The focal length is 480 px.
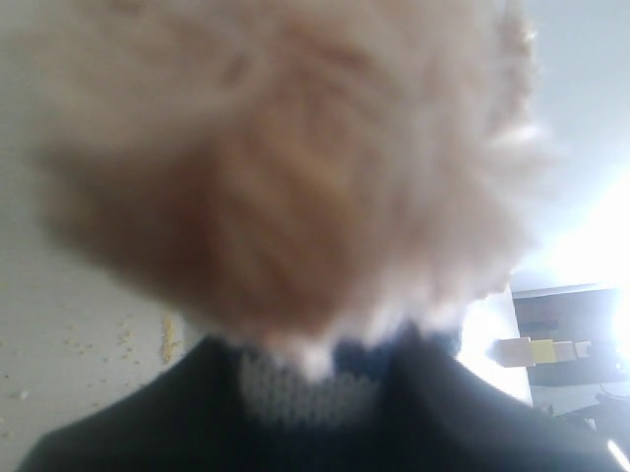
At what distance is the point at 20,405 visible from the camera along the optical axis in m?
0.17

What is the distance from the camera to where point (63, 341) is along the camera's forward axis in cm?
19.5

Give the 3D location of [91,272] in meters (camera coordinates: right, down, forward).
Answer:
(-0.097, 0.026, 0.213)

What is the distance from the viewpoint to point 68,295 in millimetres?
201

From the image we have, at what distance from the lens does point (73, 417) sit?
19.2cm

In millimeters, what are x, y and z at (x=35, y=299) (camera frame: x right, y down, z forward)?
(-107, 33, 189)

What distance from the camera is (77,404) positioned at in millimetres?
194

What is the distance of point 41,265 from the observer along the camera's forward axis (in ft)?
0.64

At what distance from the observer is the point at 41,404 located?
0.18m

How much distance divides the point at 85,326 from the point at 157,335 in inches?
1.62

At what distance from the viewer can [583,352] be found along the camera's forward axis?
145.9cm

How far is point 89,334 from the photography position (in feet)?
0.68

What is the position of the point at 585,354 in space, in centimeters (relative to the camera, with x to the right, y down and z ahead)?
(80.9, 41.8, 145.5)
